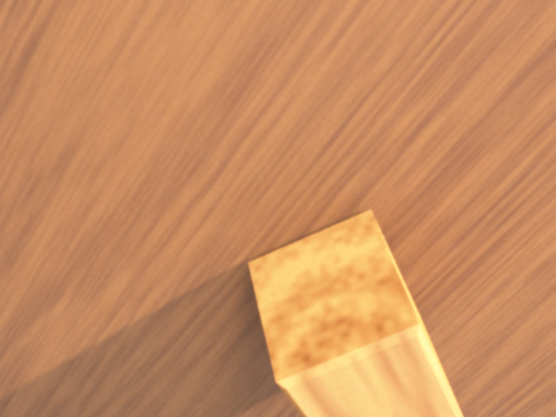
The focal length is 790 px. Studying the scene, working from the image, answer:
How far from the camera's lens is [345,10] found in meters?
0.145

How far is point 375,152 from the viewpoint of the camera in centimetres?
16.9

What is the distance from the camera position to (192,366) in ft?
0.672

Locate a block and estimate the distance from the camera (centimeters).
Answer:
[352,346], 15.5 centimeters

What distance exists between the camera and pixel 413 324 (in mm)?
153

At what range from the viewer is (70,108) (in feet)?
0.483

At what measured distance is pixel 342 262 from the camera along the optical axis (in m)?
0.171

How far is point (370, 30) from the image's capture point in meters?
0.149

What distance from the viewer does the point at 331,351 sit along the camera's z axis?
15.7 centimetres
